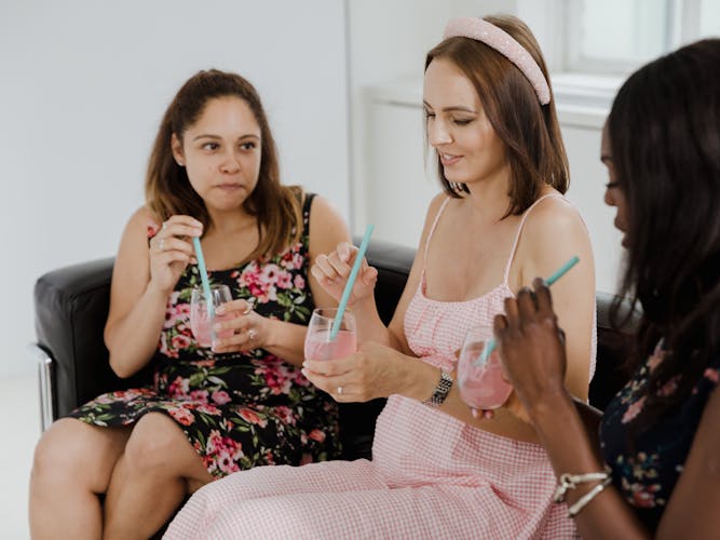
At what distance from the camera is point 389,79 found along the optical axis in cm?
449

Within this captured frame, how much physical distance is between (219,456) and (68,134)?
2069mm

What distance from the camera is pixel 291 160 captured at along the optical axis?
435cm

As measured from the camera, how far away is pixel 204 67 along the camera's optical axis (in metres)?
4.09

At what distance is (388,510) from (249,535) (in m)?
0.22

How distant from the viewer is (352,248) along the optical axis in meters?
2.02

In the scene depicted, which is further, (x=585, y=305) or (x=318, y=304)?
(x=318, y=304)

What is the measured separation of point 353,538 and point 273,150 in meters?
1.03

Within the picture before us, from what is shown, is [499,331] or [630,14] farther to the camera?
[630,14]

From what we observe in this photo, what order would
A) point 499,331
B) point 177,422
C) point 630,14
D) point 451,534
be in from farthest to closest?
1. point 630,14
2. point 177,422
3. point 451,534
4. point 499,331

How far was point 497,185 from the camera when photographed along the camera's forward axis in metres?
1.96

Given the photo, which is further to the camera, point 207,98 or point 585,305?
point 207,98

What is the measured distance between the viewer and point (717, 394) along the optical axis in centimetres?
124

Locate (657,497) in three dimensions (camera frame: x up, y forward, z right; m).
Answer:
(-0.28, 1.35, 0.36)

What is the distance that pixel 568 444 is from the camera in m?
1.37

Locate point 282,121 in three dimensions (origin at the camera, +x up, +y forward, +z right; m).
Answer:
(0.58, 4.29, -0.30)

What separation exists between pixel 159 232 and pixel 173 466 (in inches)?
20.7

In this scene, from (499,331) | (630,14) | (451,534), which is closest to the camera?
(499,331)

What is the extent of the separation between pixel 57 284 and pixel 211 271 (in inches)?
14.7

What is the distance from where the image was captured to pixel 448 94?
6.27ft

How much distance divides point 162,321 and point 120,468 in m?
0.33

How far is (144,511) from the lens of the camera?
6.94ft

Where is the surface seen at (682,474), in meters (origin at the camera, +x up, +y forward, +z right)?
(-0.24, 1.27, 0.37)
